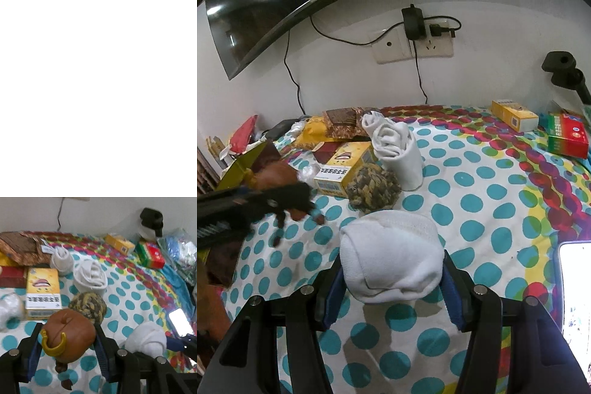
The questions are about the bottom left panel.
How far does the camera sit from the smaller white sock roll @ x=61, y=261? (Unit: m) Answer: 0.212
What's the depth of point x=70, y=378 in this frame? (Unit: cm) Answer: 15.4
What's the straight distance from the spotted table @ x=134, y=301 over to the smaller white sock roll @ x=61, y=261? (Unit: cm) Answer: 17.3
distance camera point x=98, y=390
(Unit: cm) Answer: 15.6
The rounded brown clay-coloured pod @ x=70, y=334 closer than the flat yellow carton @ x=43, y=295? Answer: yes
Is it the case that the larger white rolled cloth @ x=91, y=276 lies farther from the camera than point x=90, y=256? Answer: no
